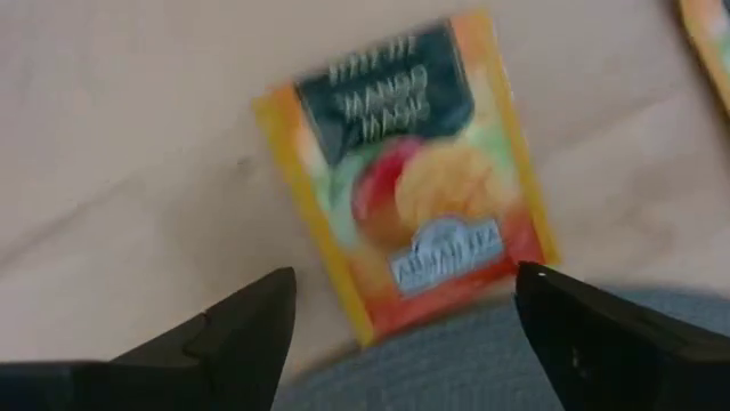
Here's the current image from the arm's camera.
What is the depth value of the spot at pixel (634, 271), in metres? -> 0.116
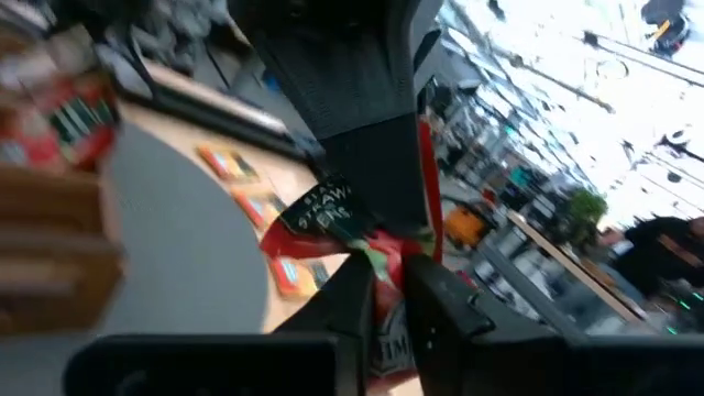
What is the depth value of the spot at pixel (398, 23), in metres? -> 0.094
